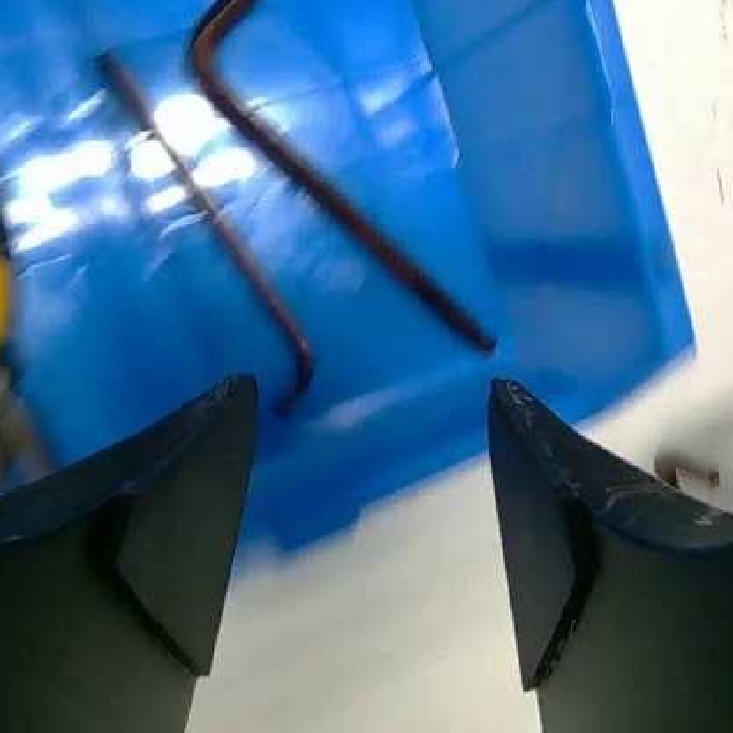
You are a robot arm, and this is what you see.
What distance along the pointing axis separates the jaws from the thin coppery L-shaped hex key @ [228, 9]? 17.0 centimetres ahead.
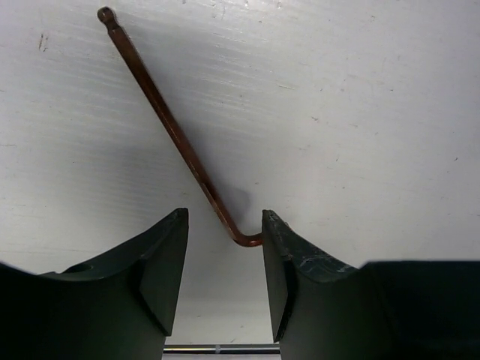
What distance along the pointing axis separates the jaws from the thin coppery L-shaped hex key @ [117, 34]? 3.8 centimetres ahead.
